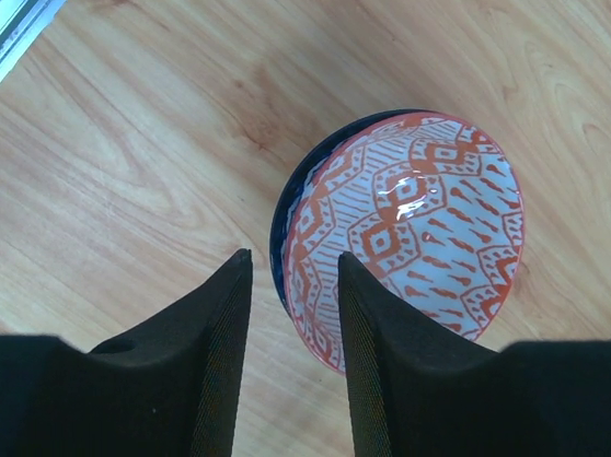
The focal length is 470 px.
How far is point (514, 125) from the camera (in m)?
0.268
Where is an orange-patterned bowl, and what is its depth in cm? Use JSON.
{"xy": [411, 199], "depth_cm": 20.0}
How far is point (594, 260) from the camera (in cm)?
29.5
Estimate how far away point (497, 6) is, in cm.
25.2
